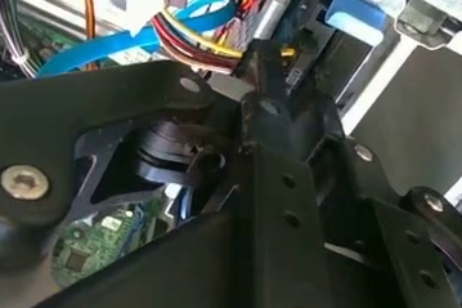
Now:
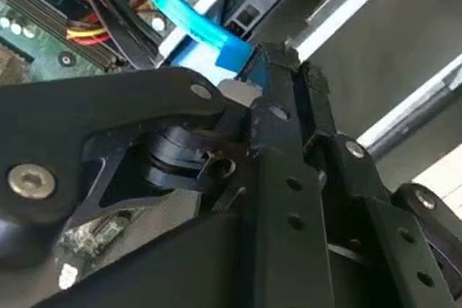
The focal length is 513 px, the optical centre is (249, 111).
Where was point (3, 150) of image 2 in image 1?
on the gripper
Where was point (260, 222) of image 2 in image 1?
on the gripper
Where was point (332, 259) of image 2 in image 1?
on the gripper
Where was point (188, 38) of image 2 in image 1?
hidden
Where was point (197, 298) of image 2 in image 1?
on the gripper
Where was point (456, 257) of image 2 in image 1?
on the gripper
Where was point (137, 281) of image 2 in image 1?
on the gripper
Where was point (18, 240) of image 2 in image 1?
on the gripper
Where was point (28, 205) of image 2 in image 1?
on the gripper
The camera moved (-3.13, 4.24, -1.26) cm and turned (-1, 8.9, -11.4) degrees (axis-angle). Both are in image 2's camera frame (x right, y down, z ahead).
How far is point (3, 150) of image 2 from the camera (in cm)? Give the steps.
In image 1: it moves with the camera, so can't triangulate
Depth: about 7.2 cm
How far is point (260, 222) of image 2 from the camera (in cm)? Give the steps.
In image 1: it moves with the camera, so can't triangulate
Depth: about 7.7 cm
